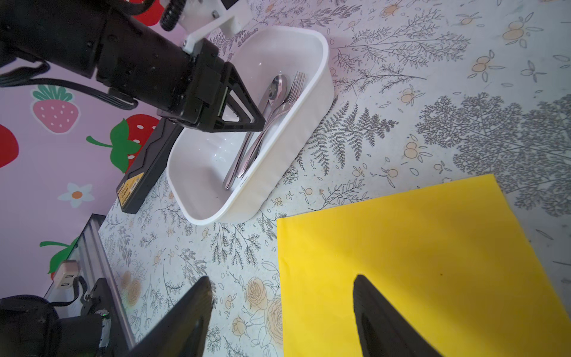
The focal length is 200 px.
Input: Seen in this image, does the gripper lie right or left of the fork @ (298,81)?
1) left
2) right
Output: 1) left
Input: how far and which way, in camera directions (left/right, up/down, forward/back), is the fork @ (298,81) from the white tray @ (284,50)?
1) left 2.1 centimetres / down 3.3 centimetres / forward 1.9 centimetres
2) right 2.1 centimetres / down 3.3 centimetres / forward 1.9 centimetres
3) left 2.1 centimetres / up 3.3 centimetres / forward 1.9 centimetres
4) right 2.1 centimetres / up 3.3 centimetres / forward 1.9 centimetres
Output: 2) right 2.1 centimetres / down 3.3 centimetres / forward 1.9 centimetres
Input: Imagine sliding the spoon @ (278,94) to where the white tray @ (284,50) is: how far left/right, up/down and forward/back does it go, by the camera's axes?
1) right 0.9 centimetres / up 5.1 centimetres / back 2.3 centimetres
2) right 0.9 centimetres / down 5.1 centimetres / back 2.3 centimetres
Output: 1) right 0.9 centimetres / up 5.1 centimetres / back 2.3 centimetres
